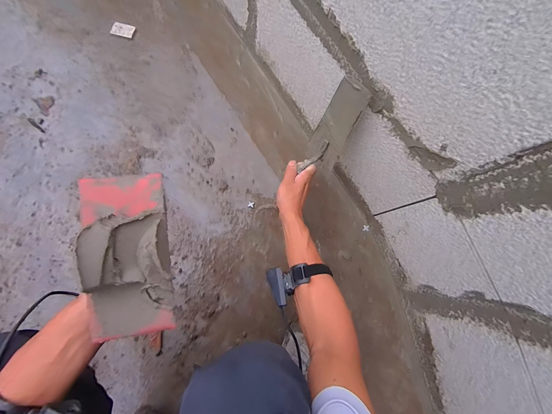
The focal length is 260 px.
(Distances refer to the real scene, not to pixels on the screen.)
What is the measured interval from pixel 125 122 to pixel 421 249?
839mm

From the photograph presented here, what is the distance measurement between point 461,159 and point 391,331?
0.51 meters

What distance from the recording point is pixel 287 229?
1.654 ft

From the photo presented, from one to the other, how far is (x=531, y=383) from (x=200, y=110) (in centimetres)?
88.7

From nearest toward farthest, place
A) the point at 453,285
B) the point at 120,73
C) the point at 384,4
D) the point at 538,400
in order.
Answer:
the point at 384,4 → the point at 538,400 → the point at 453,285 → the point at 120,73

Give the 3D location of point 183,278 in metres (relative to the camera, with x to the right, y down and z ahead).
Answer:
(-0.239, 0.185, 0.666)

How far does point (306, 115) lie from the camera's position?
708 millimetres

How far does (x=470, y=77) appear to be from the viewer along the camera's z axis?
0.30 m

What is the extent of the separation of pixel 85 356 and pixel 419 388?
2.432 ft

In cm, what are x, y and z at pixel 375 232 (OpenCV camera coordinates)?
(28.1, 7.4, 72.9)

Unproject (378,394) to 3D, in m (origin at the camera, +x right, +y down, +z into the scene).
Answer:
(0.262, 0.479, 0.656)

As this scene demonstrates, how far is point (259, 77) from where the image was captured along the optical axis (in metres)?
0.79

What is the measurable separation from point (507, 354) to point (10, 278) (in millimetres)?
1054

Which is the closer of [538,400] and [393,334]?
[538,400]

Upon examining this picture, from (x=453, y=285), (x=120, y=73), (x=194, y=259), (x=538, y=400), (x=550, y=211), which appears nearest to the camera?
(x=550, y=211)

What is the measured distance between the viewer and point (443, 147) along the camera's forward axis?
15.23 inches

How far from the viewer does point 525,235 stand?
333 mm

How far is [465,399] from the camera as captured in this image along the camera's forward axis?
522 millimetres

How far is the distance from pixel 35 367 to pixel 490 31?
0.59m

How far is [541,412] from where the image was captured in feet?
1.24

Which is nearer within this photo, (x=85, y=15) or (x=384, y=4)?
(x=384, y=4)

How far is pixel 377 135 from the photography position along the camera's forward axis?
0.50 m
